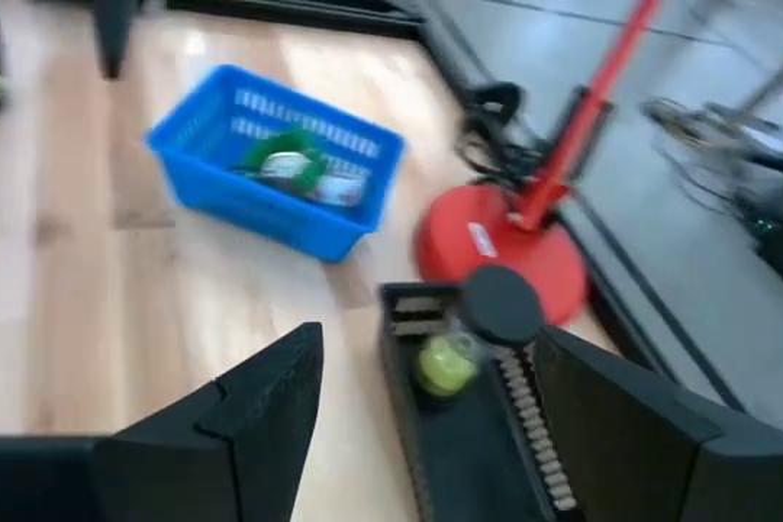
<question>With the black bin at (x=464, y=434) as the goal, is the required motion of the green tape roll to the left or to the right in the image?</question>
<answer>right</answer>
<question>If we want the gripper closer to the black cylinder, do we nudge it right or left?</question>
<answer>right</answer>
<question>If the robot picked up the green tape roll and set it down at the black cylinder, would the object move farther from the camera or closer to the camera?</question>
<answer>closer</answer>
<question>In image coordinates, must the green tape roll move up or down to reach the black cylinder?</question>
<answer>down</answer>
